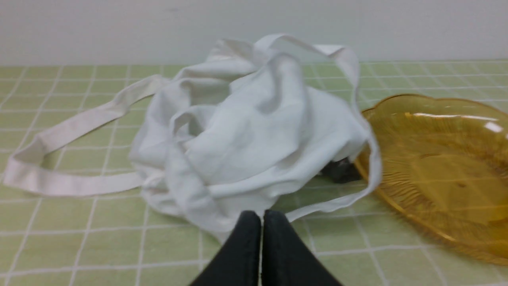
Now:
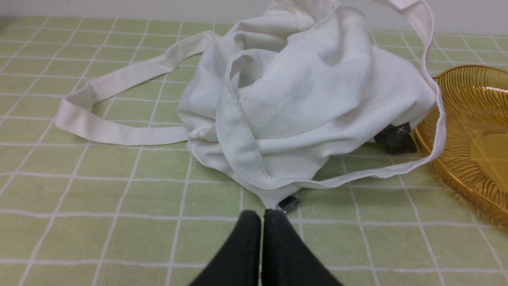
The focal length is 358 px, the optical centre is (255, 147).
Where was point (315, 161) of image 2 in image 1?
[266, 200]
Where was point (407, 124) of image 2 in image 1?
[346, 158]
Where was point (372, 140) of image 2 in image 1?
[319, 171]
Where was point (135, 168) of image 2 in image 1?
[89, 221]
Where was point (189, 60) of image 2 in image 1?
[140, 102]
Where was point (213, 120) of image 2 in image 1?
[164, 170]
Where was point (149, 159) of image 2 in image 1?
[103, 210]
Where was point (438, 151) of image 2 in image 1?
[374, 182]
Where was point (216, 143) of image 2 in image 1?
[169, 192]
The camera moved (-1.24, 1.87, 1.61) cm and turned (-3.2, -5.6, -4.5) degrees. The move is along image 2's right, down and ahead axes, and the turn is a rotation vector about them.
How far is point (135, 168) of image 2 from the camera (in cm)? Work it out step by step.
Same point in image 1: (89, 221)
Lens distortion: small
Corrected for the turn = (89, 221) rotated by (3.2, 5.6, 4.5) degrees = (127, 187)
Disparity in y = 187 - 168 = 19 px
Pixels from centre = 187 - 147 = 40 px
Depth = (focal length × move down - pixels from centre × move ahead) / disparity = (358 × 1.87 - 40 × 1.61) / 19 = (669.46 - 64.4) / 19 = 605.06 / 19 = 31.8 cm
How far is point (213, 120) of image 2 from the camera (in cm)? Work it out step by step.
Same point in image 1: (164, 170)
Lens distortion: small
Corrected for the turn = (164, 170) rotated by (3.2, 5.6, 4.5) degrees = (200, 144)
Disparity in y = 144 - 120 = 24 px
Pixels from centre = 144 - 147 = -3 px
Depth = (focal length × move down - pixels from centre × move ahead) / disparity = (358 × 1.87 - (-3) × 1.61) / 24 = (669.46 - (-4.83)) / 24 = 674.29 / 24 = 28.1 cm
